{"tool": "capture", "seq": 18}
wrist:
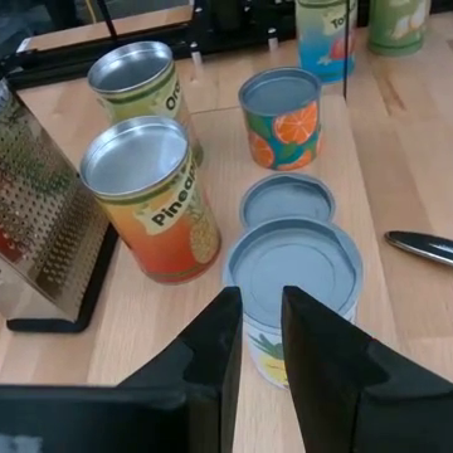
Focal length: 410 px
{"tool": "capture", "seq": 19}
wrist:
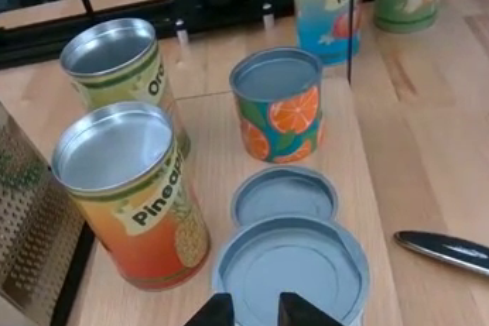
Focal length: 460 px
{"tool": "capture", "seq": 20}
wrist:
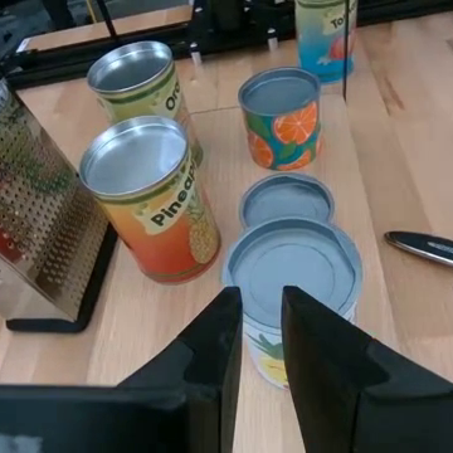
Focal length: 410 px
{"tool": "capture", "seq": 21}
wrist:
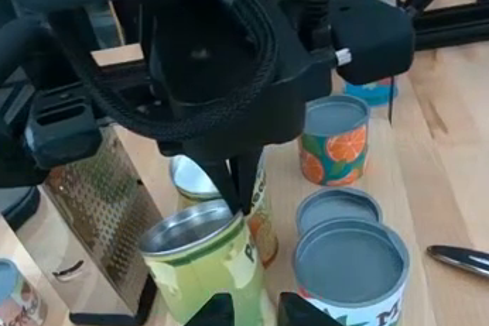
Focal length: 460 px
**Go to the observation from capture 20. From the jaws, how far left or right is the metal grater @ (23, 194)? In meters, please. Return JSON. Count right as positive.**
{"right_m": -0.154}

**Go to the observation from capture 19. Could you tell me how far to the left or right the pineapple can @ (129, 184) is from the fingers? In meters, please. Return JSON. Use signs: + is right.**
{"right_m": -0.050}

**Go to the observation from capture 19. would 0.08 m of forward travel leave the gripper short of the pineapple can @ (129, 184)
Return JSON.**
{"value": true}

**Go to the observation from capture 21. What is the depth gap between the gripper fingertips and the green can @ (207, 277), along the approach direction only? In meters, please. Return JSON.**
{"value_m": 0.135}

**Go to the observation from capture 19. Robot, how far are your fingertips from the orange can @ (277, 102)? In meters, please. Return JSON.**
{"value_m": 0.222}

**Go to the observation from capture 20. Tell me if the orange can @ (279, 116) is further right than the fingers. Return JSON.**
{"value": true}

